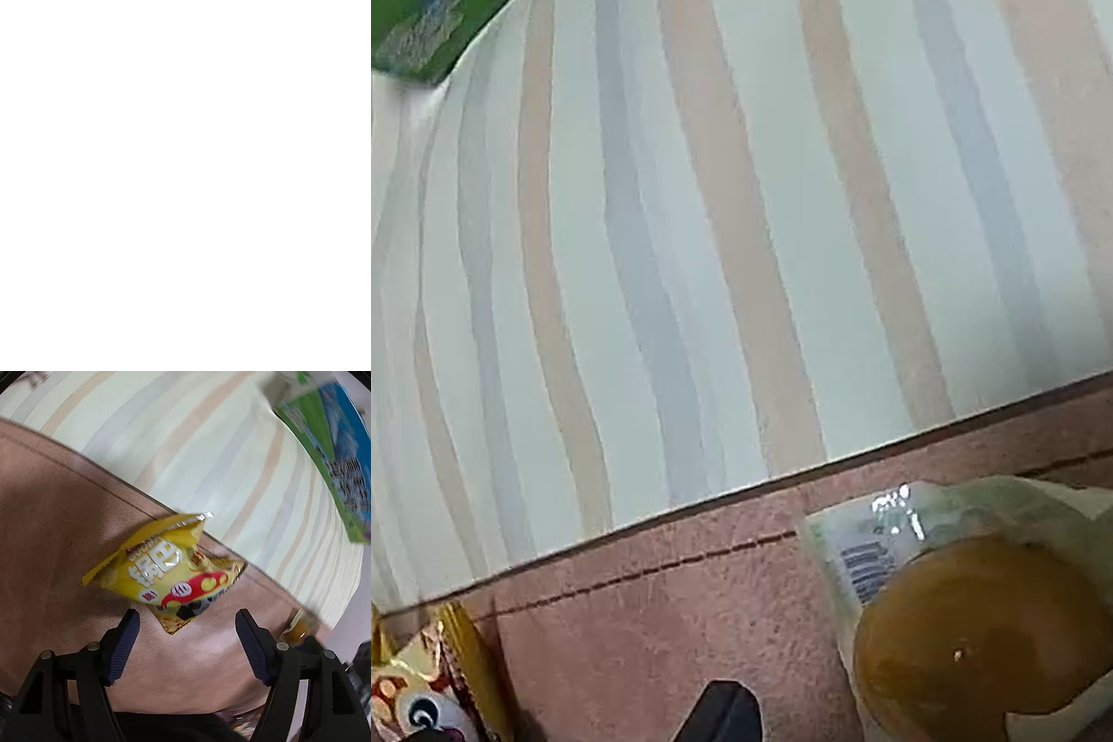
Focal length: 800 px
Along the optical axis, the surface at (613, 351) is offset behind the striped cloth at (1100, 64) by 8cm.
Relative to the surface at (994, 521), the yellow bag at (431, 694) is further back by 11cm.
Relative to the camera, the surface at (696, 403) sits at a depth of 18cm.
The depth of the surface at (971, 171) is 14cm.
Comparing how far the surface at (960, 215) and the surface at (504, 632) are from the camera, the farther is the surface at (504, 632).
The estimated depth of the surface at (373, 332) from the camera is 30cm.
